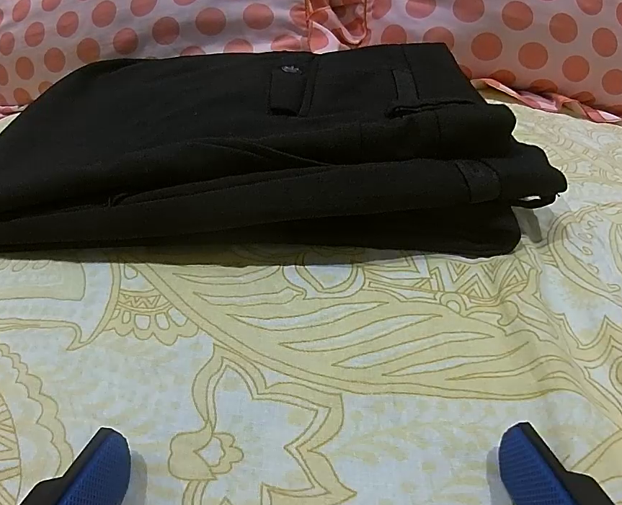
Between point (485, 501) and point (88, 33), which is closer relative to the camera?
point (485, 501)

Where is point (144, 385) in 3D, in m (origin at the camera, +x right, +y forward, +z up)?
(-0.052, 0.128, -0.040)

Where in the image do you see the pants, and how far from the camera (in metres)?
(243, 161), 0.167 metres

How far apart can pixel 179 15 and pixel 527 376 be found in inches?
16.33

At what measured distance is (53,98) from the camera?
0.296 metres

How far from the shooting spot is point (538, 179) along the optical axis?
0.166 m

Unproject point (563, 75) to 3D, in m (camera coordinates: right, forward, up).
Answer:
(0.232, 0.347, 0.173)

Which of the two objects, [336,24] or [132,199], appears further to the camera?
[336,24]

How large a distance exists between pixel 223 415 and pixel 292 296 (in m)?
0.053

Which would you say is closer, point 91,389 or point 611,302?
point 91,389

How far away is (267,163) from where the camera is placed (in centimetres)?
16.8

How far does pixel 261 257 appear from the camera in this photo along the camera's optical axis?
0.583 ft

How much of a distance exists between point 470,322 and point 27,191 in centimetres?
19.3

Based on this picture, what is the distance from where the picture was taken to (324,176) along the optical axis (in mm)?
165

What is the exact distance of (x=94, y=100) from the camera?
288 mm

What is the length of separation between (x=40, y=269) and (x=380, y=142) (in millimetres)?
159

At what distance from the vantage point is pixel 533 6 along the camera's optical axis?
320 millimetres

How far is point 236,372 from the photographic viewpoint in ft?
0.433
